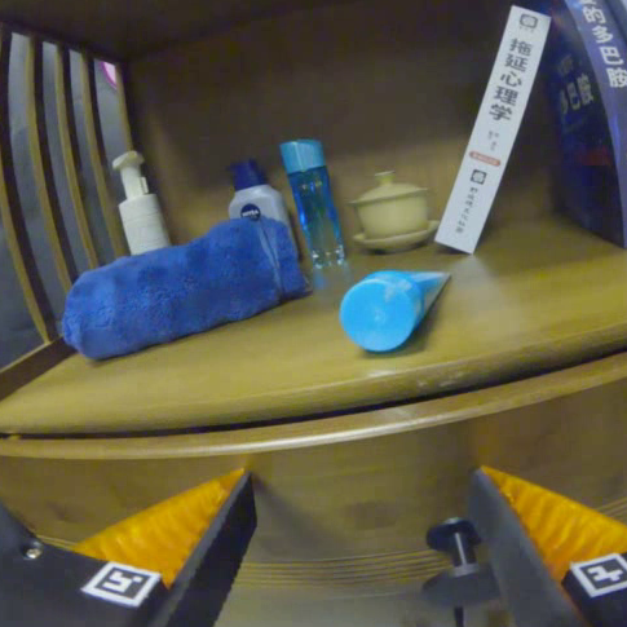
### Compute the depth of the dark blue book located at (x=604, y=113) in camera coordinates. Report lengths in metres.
0.225

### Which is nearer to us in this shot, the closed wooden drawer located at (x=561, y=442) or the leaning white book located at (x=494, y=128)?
closed wooden drawer

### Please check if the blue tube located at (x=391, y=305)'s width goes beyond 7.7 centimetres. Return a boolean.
false

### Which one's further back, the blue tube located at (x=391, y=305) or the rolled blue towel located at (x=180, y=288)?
rolled blue towel

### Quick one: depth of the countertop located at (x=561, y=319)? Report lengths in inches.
6.6

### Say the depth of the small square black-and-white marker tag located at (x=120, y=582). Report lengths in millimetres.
58

